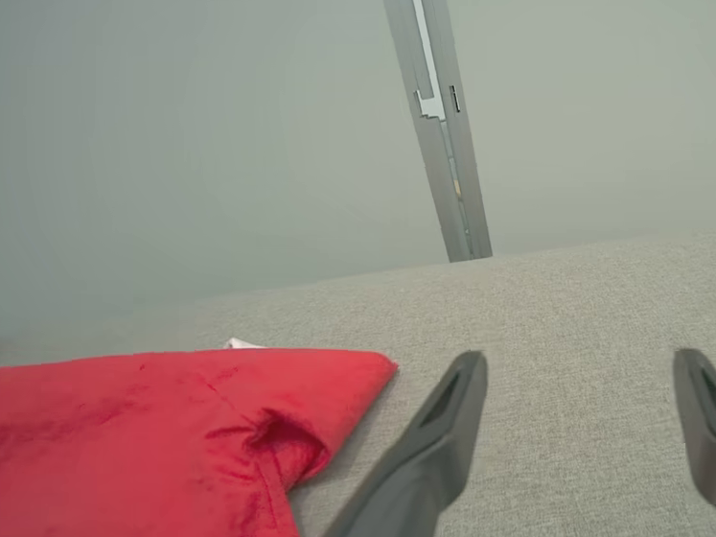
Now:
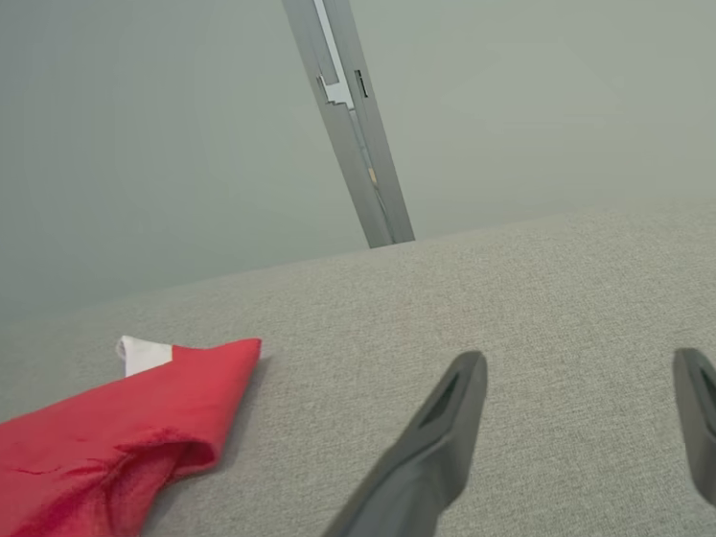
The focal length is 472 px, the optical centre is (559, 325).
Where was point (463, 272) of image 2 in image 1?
[554, 294]
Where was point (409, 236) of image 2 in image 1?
[487, 250]
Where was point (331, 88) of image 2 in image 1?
[425, 102]
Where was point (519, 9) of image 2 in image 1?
[613, 28]
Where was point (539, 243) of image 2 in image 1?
[629, 267]
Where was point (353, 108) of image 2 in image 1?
[444, 121]
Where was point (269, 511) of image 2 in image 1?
hidden
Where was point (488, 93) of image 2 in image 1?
[575, 111]
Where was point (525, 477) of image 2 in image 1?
[633, 525]
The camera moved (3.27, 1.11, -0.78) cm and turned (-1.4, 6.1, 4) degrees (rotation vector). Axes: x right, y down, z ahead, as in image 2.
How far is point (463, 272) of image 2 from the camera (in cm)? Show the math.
Same point in image 1: (554, 294)
Lens distortion: small
With the camera's turn undone = (554, 294) rotated by (1.4, -6.1, -4) degrees = (501, 284)
Disparity in x = 501 - 463 = 38 px
Pixels from centre = 501 - 559 = -58 px
Depth = (focal length × move right - pixels from centre × move ahead) / disparity = (472 × 3.27 - (-58) × (-0.78)) / 38 = (1543.44 - 45.24) / 38 = 1498.2 / 38 = 39.4 cm
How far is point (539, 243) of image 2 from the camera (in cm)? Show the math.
Same point in image 1: (629, 267)
Lens distortion: small
With the camera's turn undone = (629, 267) rotated by (1.4, -6.1, -4) degrees = (574, 253)
Disparity in x = 574 - 539 = 35 px
Pixels from centre = 574 - 559 = 15 px
Depth = (focal length × move right - pixels from centre × move ahead) / disparity = (472 × 3.27 - 15 × (-0.78)) / 35 = (1543.44 - (-11.7)) / 35 = 1555.14 / 35 = 44.4 cm
